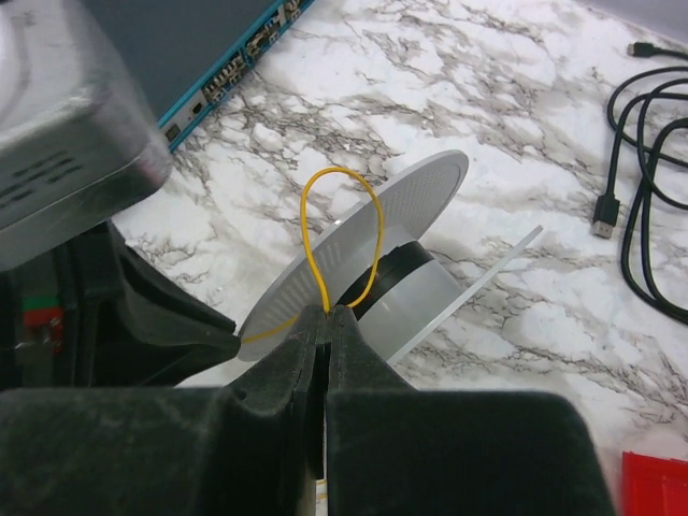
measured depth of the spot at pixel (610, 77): 45.8 cm
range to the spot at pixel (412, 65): 46.5 cm
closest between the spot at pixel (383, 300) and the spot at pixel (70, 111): the spot at pixel (70, 111)
